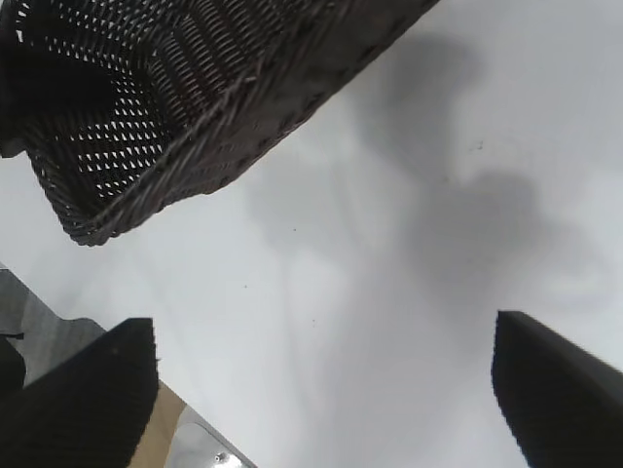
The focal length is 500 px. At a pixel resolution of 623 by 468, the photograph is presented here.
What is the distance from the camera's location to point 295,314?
330 mm

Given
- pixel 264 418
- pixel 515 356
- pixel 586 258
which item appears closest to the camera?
pixel 515 356

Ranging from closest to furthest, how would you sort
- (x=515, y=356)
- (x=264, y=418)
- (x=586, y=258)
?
(x=515, y=356), (x=586, y=258), (x=264, y=418)

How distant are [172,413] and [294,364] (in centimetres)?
13.3

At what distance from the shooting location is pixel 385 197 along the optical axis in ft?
0.982

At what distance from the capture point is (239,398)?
35.4cm

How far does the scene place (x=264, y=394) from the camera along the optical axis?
34.3 cm

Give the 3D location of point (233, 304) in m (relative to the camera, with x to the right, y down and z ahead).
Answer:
(-0.059, 0.059, 0.361)

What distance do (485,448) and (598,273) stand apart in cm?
10.3

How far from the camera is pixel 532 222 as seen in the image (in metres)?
0.255

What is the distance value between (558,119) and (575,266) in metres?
0.073

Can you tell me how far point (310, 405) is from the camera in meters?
0.323

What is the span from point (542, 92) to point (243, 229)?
0.206 m

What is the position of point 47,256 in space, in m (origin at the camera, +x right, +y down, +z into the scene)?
(-0.256, 0.032, 0.482)

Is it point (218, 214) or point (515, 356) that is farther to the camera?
point (218, 214)

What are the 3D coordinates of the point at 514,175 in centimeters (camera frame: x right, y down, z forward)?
(10.4, -2.5, 26.2)

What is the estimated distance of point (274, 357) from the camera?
13.37 inches

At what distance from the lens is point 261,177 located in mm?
348

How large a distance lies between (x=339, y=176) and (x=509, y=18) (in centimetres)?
12.9

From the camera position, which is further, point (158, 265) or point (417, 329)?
point (158, 265)

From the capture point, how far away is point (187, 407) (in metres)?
0.390

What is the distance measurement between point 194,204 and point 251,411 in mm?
156

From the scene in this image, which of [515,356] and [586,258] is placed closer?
[515,356]
